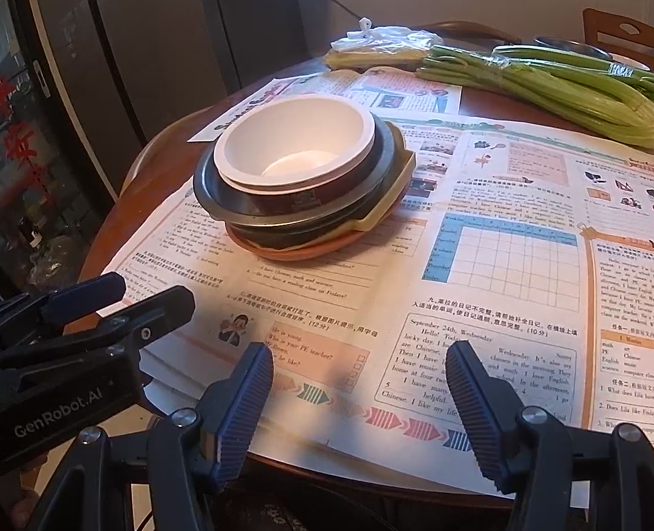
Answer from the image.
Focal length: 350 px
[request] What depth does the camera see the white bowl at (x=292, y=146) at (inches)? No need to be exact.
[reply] 10 inches
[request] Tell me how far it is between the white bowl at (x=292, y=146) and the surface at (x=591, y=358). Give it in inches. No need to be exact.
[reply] 10 inches
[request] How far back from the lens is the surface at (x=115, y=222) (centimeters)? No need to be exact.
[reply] 36 centimeters
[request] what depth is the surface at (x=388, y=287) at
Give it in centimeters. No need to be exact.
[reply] 22 centimeters
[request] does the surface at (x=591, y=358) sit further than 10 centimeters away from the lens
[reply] yes
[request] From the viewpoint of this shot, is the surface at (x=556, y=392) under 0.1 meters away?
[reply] no
